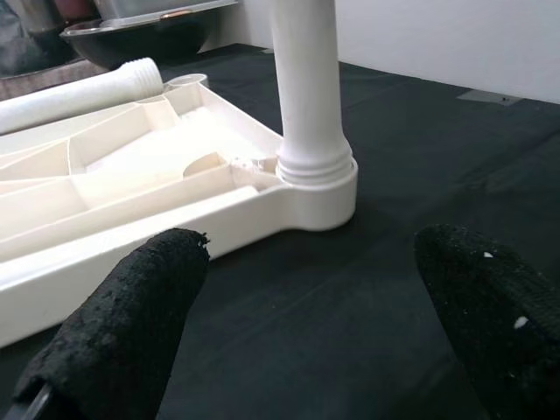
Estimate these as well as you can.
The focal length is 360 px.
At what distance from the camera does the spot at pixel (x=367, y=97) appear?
Around 44.8 centimeters
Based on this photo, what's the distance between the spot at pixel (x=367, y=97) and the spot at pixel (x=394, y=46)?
Around 10.9 centimeters
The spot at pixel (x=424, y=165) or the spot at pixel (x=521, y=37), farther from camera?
The spot at pixel (x=521, y=37)
